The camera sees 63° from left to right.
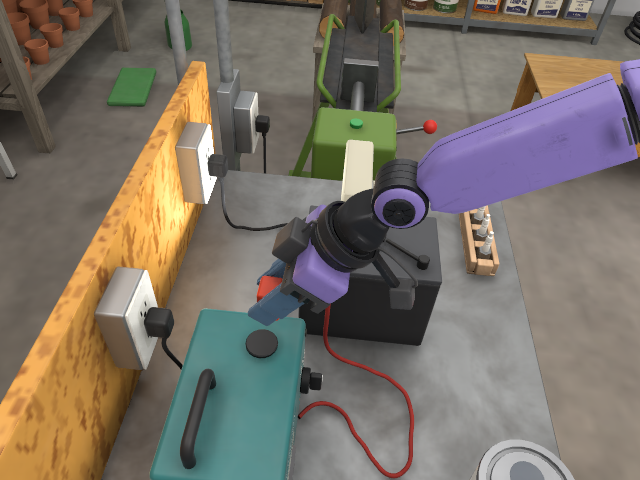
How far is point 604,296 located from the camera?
204.6cm

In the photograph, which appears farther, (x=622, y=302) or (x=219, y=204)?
(x=622, y=302)

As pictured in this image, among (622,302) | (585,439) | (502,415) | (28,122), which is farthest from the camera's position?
(28,122)

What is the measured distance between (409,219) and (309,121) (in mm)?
2434

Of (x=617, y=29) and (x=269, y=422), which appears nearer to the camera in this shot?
(x=269, y=422)

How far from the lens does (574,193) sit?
8.154 ft

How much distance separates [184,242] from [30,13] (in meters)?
2.508

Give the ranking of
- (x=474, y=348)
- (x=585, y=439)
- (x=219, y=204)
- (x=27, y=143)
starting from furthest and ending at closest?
(x=27, y=143), (x=585, y=439), (x=219, y=204), (x=474, y=348)

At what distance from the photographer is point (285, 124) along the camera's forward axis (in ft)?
9.095

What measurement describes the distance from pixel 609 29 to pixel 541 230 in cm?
244.7

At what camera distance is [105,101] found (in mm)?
2842

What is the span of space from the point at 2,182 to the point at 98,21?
1.127 m

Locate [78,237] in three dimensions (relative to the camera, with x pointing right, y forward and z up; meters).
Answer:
(-0.977, 2.128, 0.010)

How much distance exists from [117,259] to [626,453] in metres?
1.652

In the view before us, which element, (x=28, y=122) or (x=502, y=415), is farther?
(x=28, y=122)

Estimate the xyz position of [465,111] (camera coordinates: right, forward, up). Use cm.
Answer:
(81.6, 295.2, 72.1)

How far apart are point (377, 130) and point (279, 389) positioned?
2.695 ft

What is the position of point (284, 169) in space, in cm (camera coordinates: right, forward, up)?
(-16.9, 250.4, 33.6)

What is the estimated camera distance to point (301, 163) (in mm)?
2383

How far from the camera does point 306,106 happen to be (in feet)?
9.536

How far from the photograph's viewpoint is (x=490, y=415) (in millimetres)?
748

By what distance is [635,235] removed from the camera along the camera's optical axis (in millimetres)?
2301

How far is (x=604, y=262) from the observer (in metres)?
2.176
